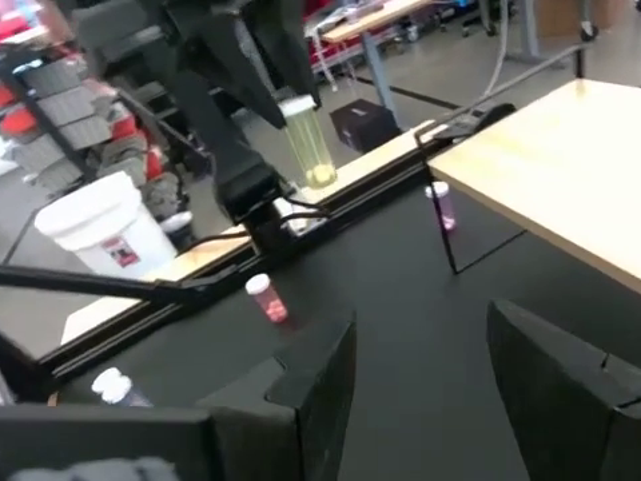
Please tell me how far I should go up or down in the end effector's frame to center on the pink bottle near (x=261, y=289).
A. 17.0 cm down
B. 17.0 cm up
A.
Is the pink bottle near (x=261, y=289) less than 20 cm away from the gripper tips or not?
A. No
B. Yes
A.
